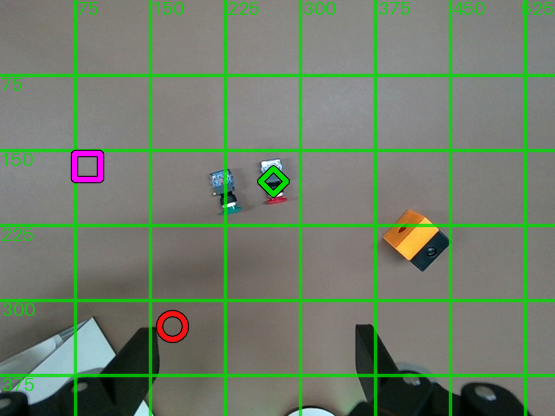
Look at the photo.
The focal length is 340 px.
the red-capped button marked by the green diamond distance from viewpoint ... 591 mm.
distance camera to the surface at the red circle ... 672 mm.
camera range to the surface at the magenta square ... 611 mm.
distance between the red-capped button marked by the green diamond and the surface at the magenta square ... 344 mm.
